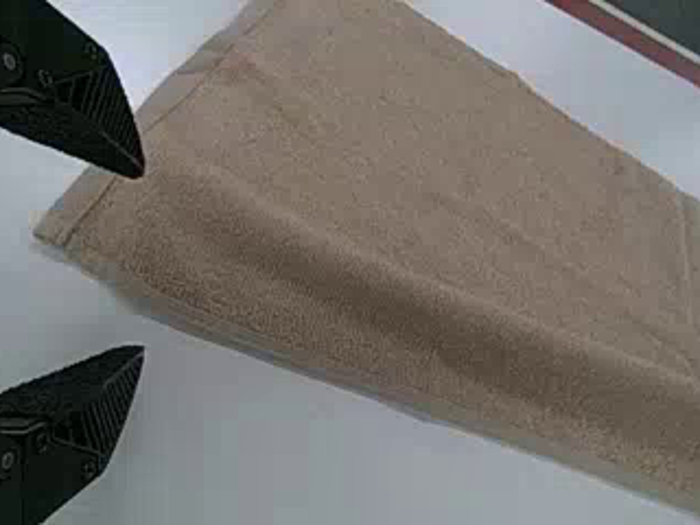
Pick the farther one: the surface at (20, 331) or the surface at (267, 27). surface at (267, 27)
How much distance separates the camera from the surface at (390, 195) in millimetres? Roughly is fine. 296
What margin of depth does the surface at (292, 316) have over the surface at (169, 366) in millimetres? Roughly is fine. 32
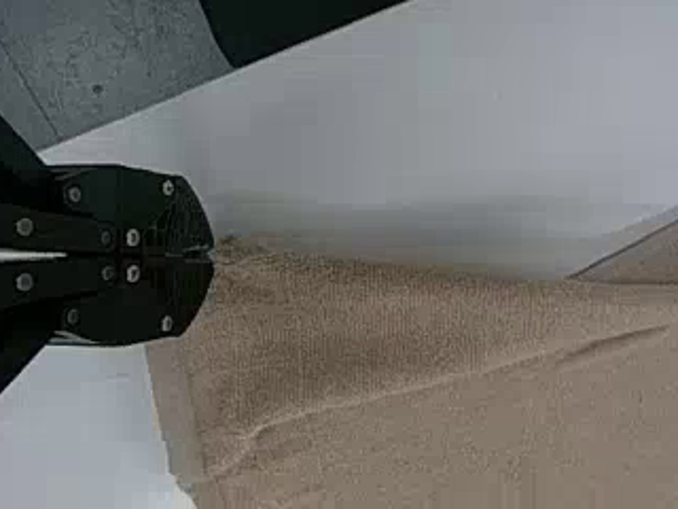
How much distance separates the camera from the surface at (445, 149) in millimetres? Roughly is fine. 233
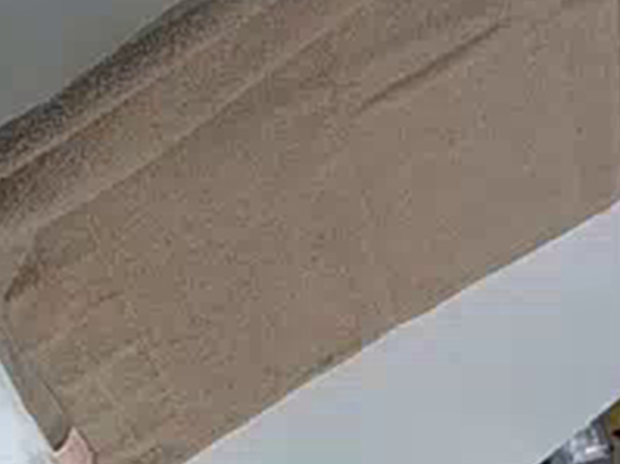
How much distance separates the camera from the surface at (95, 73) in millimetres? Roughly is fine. 294
